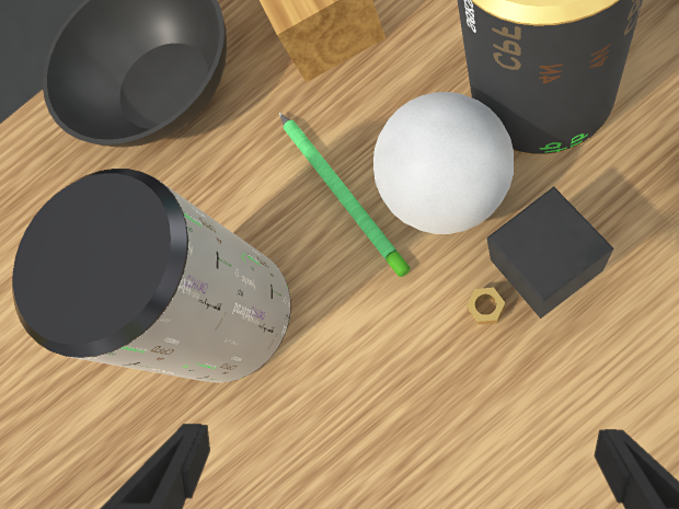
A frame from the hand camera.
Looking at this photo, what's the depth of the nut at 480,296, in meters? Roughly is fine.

About 0.28 m.

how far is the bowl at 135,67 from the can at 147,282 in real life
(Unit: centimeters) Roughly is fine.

About 23 cm.

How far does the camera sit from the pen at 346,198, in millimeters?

About 315 mm.

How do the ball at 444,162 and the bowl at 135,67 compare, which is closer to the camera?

The ball.

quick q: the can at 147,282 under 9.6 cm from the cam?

Nope.

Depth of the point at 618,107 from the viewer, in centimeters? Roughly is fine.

About 29 cm.

